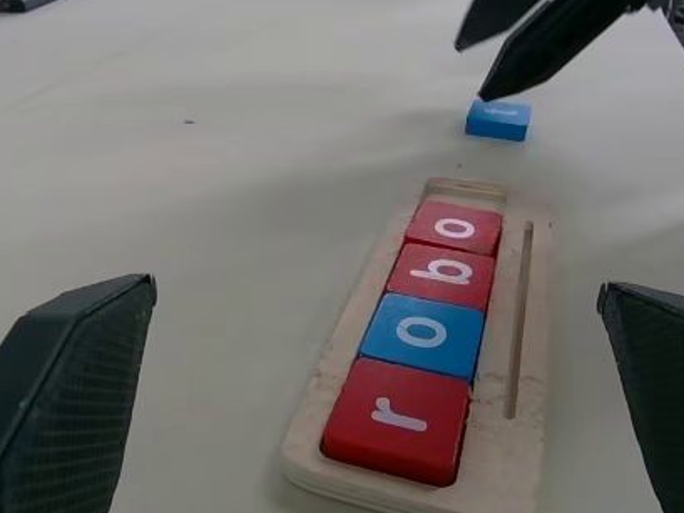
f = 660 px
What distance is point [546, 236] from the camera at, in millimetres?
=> about 283 millimetres
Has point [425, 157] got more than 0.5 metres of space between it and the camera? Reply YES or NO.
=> NO
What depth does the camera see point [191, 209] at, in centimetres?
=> about 30.5 centimetres
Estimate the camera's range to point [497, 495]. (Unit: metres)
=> about 0.169 metres
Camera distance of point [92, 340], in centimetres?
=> about 7.7 centimetres
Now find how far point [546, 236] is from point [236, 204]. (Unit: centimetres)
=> about 13.9 centimetres
